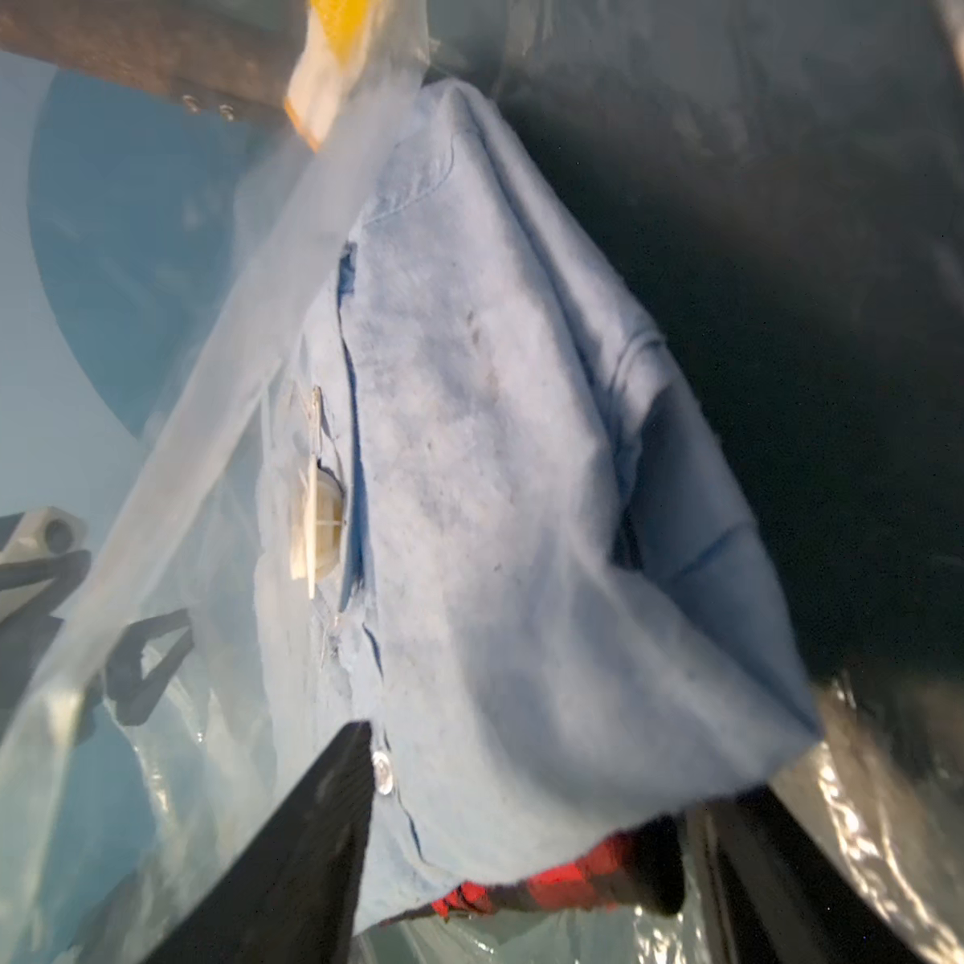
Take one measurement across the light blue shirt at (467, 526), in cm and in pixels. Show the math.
Physical span ≈ 15.0 cm
Endpoints: (349, 238), (596, 842)
Span in the image = √((596 − 349)² + (842 − 238)²) = 653 px
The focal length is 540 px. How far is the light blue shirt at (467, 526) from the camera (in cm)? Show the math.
Distance from the camera = focal length × physical span ÷ span in the image = 540 × 15.0 ÷ 653 = 12.4 cm
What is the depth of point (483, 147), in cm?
12.3
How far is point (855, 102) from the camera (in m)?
0.088
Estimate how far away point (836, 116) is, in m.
0.091
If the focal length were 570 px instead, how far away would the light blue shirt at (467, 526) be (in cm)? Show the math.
Distance from the camera = focal length × physical span ÷ span in the image = 570 × 15.0 ÷ 653 = 13.1 cm
